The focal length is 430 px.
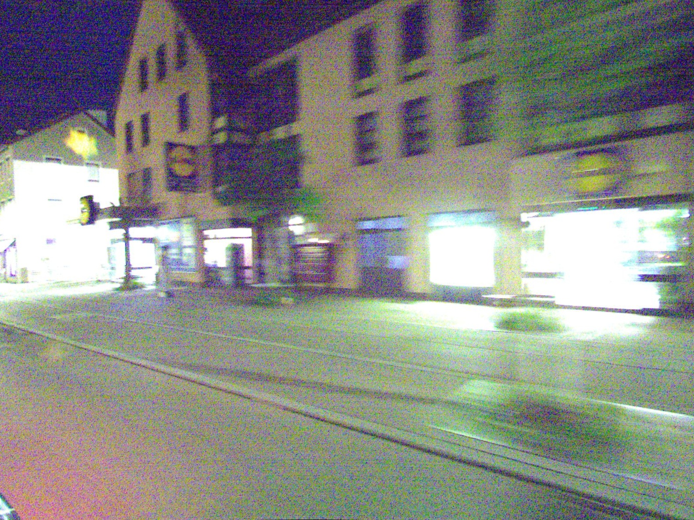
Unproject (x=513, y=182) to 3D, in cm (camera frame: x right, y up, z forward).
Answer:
(418, 191, 1129)

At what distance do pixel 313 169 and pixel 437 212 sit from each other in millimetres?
5181

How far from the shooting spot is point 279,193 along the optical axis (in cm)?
1256

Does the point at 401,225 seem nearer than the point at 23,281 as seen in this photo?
Yes

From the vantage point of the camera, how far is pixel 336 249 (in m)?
15.3

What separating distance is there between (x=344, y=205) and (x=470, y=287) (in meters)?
5.08

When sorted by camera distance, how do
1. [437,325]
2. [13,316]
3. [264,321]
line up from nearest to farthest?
[437,325]
[264,321]
[13,316]

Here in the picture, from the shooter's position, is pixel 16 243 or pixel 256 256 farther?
pixel 16 243

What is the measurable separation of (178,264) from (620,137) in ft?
56.7

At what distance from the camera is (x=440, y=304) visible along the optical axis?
11669 mm

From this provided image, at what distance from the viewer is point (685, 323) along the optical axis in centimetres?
868

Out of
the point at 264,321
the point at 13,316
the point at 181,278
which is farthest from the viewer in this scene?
the point at 181,278

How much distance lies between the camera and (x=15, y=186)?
90.9 ft

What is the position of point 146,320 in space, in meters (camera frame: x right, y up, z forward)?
(-4.73, -1.41, 9.91)

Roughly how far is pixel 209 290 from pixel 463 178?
425 inches

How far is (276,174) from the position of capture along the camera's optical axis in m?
12.6

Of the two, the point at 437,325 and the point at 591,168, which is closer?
the point at 437,325

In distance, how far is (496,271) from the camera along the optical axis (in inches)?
459

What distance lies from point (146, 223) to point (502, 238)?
1450 centimetres

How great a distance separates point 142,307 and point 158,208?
1013 cm

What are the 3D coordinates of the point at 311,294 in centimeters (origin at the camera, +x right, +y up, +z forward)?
(-121, -112, 1463)

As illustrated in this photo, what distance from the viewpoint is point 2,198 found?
29.8 metres

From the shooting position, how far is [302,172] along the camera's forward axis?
16.1 metres
